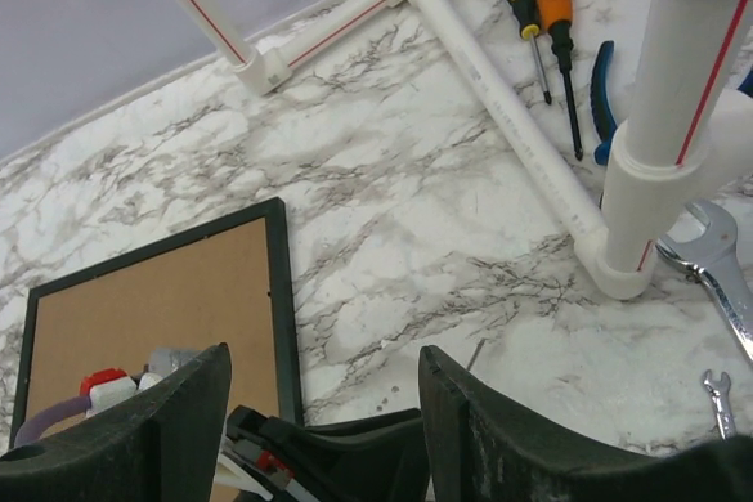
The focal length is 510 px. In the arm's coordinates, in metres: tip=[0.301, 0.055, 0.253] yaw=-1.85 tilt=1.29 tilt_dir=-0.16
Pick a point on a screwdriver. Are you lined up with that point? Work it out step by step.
Screwdriver: at (523, 12)
Spot straight below the gripper: (476, 439)
Error right in the image ≈ 0.084 m
Error up in the image ≈ 0.348 m
Image right, in the arm's axes = (cos(yaw), sin(yaw)) = (cos(-1.85), sin(-1.85)) = (-0.276, -0.961)
Image up, in the arm's axes = (-sin(yaw), cos(yaw)) = (0.961, -0.276)
Move = error right · image right + error up · image up = 0.084 · (-0.276, -0.961) + 0.348 · (0.961, -0.276) = (0.311, -0.177) m
Goal = tip + move = (0.301, 0.055) + (0.311, -0.177) = (0.612, -0.122) m
Length of the move = √(0.311² + (-0.177)²) = 0.358 m
Lined up (within 0.02 m)? 0.358 ≥ 0.02, so no
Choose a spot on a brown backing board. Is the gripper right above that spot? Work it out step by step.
Brown backing board: at (205, 287)
Spot straight below the gripper: (476, 439)
Error right in the image ≈ -0.237 m
Error up in the image ≈ 0.152 m
Image right, in the arm's axes = (cos(yaw), sin(yaw)) = (cos(-1.85), sin(-1.85)) = (-0.276, -0.961)
Image up, in the arm's axes = (-sin(yaw), cos(yaw)) = (0.961, -0.276)
Move = error right · image right + error up · image up = -0.237 · (-0.276, -0.961) + 0.152 · (0.961, -0.276) = (0.211, 0.186) m
Goal = tip + move = (0.301, 0.055) + (0.211, 0.186) = (0.512, 0.241) m
Length of the move = √(0.211² + 0.186²) = 0.281 m
Lined up (within 0.02 m)? 0.281 ≥ 0.02, so no
